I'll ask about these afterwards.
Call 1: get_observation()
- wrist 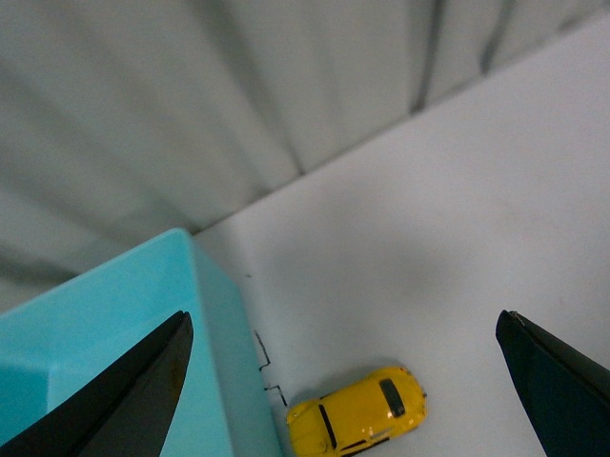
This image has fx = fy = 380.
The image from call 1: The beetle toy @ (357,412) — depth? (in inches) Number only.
10.3
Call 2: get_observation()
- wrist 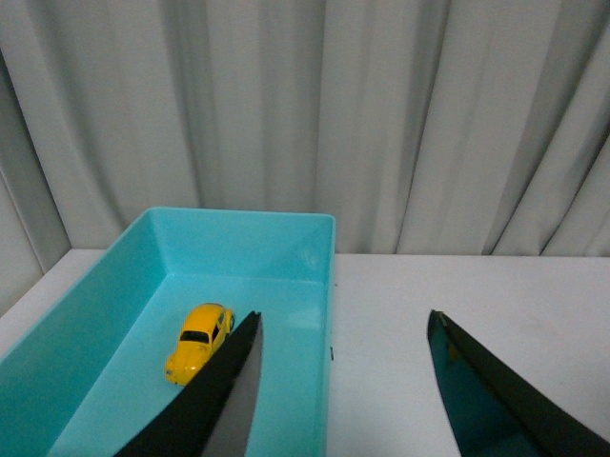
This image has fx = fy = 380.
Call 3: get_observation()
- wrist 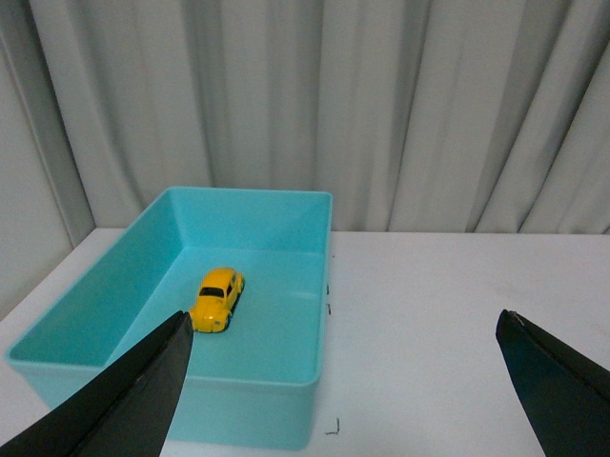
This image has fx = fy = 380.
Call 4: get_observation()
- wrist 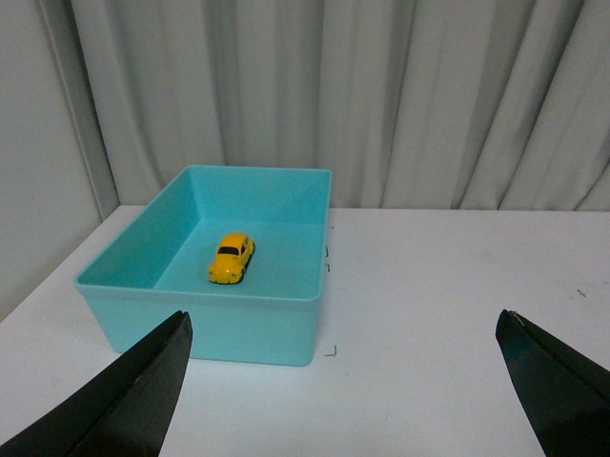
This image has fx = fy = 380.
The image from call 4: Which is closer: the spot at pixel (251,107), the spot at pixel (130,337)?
spot at pixel (130,337)
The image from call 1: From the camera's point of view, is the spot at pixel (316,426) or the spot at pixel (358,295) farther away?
spot at pixel (358,295)
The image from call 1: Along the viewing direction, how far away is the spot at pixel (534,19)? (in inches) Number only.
14.2
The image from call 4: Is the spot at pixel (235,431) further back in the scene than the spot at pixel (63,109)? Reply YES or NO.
NO
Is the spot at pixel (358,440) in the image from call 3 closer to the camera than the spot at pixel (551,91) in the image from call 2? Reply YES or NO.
YES
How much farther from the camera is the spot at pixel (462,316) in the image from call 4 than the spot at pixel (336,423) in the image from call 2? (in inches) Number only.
5.0
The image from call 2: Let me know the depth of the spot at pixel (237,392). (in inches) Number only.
2.9
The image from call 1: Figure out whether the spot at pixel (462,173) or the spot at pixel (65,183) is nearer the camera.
spot at pixel (65,183)
